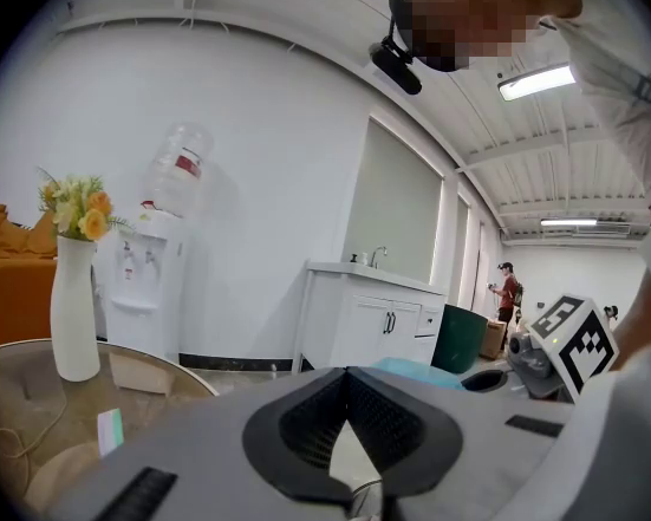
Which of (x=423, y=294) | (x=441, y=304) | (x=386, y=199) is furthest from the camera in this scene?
(x=386, y=199)

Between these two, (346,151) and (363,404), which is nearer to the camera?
(363,404)

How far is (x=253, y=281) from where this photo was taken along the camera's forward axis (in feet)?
3.62

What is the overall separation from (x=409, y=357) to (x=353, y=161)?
1616 millimetres

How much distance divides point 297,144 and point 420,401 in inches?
59.69

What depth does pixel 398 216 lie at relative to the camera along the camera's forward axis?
1.82 m

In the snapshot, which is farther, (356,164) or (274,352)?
(356,164)

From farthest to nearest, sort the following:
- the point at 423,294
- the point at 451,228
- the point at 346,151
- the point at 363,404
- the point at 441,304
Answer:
the point at 451,228
the point at 346,151
the point at 441,304
the point at 423,294
the point at 363,404

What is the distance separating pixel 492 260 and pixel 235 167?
4787 mm

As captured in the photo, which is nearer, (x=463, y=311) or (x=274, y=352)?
(x=274, y=352)

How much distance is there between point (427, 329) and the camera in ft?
3.66

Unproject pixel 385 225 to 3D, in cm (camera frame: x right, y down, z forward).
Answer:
(59.9, -36.4, 172.3)

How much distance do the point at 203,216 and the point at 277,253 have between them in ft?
1.67

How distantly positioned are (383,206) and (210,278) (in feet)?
5.23

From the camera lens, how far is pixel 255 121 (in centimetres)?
110.1

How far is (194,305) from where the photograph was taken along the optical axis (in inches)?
37.21

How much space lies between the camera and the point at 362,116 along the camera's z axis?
1.50 meters

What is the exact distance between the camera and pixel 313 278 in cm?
117.5

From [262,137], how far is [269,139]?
52 mm

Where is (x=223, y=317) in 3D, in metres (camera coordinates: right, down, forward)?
(-0.639, 0.341, 1.016)

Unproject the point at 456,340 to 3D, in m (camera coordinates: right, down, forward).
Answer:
(1.317, 0.800, 1.414)

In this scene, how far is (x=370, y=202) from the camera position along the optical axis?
1.64m

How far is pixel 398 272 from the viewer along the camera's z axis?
1804 millimetres
